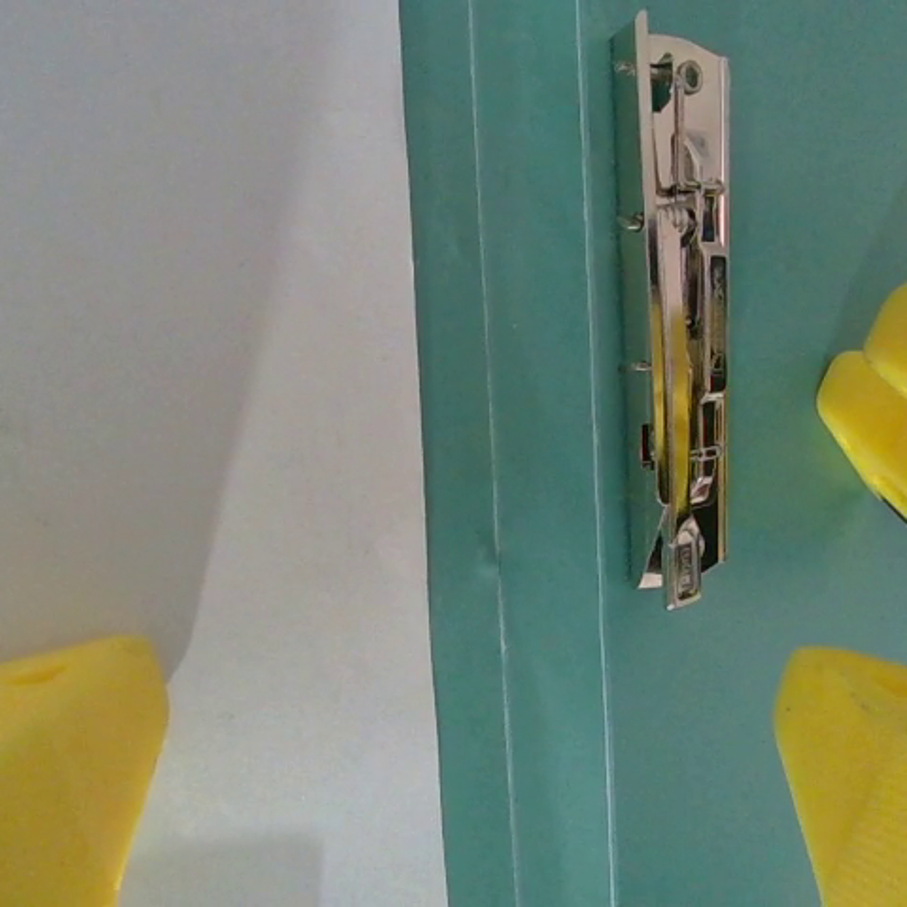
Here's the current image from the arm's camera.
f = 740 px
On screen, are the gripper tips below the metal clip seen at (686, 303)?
Yes.

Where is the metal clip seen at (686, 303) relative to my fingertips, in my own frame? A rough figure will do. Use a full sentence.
From the current fingertip position, the metal clip seen at (686, 303) is reached by moving 0.04 m to the right, 0.03 m up and 0.06 m forward.

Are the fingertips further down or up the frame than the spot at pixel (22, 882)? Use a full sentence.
In the frame, the fingertips appear further up.

